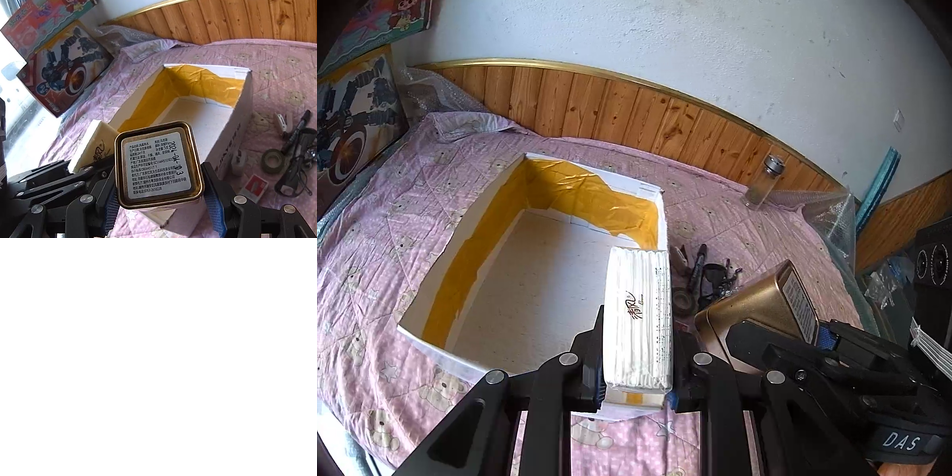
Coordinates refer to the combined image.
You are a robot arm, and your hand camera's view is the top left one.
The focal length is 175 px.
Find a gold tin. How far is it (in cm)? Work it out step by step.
Location: (159, 162)
Edge pixels: (115, 175), (199, 160)
Size in the image = √((199 − 115)² + (175 − 160)²) = 85 px
Actual size ≈ 4.7 cm
Depth = focal length × actual size ÷ size in the image = 175 × 4.7 ÷ 85 = 9.7 cm
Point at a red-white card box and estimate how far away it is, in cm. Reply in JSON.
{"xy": [254, 184], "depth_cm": 24.9}
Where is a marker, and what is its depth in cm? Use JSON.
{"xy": [297, 130], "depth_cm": 27.5}
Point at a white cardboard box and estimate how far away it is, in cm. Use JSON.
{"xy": [244, 113], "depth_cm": 29.5}
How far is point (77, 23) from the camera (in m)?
0.76
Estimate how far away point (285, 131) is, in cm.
28.3
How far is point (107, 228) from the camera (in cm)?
6.7
